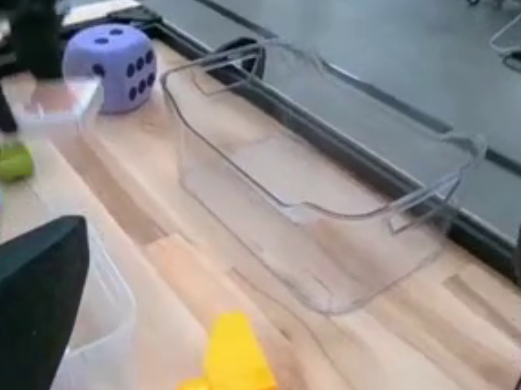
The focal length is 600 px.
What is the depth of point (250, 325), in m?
0.437
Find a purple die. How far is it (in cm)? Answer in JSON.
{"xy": [110, 55], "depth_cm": 65.0}
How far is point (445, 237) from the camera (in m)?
0.513
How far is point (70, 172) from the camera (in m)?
0.588
